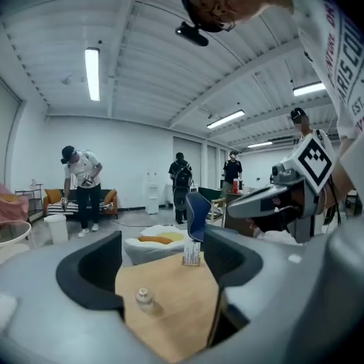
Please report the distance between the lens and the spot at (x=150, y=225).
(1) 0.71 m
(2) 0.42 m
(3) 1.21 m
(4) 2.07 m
(4)
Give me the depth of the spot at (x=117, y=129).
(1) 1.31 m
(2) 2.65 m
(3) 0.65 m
(2)
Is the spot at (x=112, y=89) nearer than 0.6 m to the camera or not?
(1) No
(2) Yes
(1)
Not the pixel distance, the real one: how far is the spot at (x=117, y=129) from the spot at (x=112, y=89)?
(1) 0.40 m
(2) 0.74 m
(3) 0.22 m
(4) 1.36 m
(4)
